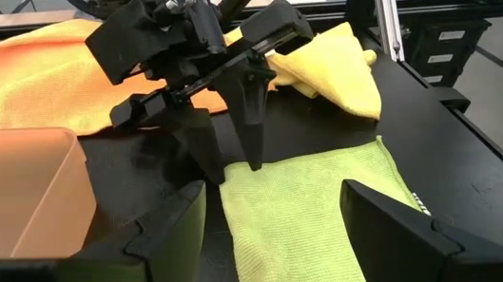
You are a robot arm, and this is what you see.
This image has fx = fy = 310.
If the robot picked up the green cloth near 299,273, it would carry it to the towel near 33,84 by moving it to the left in the frame.
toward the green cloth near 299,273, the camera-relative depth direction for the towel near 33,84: closer
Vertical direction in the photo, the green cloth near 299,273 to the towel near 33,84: up.
